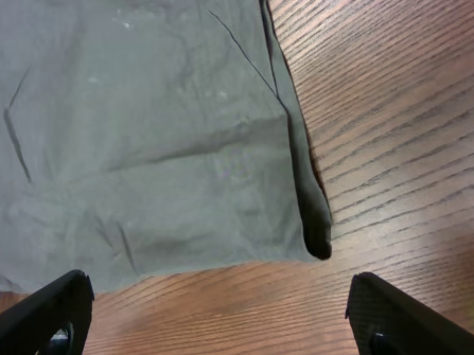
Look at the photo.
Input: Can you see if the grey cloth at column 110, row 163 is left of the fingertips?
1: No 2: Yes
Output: 2
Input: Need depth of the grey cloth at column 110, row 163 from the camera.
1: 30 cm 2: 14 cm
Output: 1
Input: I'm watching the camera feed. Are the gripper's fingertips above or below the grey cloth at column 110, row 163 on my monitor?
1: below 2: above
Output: 1
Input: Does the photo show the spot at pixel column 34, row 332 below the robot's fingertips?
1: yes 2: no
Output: 1
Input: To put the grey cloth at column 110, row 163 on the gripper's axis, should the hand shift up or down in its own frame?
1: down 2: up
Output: 1
